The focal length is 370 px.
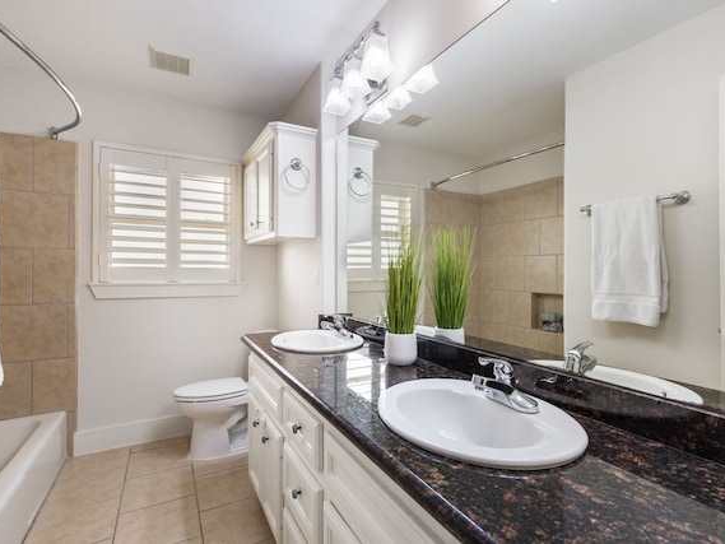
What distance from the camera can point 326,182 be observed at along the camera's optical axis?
227 centimetres

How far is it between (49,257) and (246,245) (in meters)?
1.25

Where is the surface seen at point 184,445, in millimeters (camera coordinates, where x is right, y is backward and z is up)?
(-1272, -2598, -1234)

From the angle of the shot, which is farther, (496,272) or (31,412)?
(31,412)

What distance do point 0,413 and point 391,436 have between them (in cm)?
275

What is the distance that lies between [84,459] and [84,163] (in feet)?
6.45

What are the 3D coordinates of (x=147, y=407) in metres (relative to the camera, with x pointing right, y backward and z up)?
(-1.57, -2.66, -0.98)

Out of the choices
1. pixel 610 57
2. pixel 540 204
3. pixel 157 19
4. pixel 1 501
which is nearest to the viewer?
pixel 610 57

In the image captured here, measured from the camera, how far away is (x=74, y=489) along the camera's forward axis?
206cm

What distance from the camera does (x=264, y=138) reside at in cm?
236

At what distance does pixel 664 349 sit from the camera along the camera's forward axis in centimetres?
86

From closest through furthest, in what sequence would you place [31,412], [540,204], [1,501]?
[540,204] → [1,501] → [31,412]

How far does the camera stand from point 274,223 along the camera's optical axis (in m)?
2.24

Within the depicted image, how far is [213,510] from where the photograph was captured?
1.90 meters

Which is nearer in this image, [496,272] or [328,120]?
[496,272]

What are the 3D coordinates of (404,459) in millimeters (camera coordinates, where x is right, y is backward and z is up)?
(83, -729, -373)

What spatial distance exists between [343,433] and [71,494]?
2075 mm

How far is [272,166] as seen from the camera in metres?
2.29

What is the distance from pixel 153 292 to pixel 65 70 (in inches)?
59.5

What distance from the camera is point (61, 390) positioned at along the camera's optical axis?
94.5 inches

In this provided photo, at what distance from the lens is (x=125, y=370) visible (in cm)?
259

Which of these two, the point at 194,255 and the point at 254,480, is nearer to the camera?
the point at 254,480

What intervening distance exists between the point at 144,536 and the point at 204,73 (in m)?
2.61
